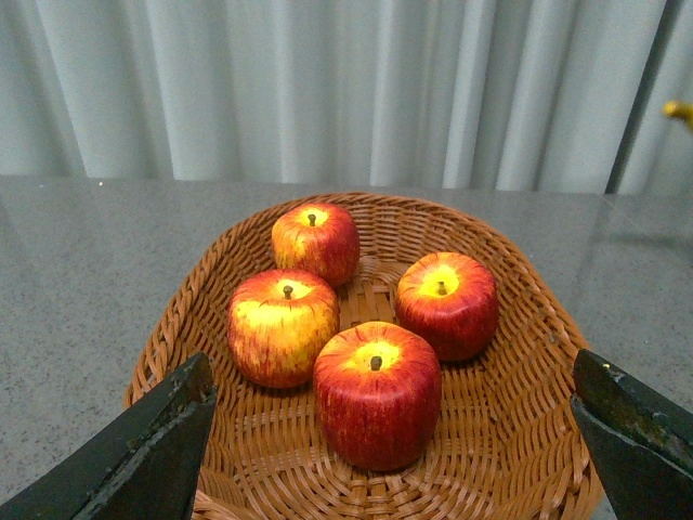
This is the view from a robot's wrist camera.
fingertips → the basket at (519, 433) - 16.8 cm
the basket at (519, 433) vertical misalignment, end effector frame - down 12.4 cm
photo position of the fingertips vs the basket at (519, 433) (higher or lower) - higher
